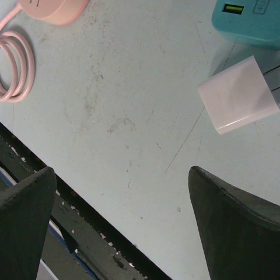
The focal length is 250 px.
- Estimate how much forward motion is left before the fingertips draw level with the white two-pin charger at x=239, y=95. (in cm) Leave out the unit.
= 5.0
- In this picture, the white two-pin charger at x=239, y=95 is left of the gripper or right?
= right
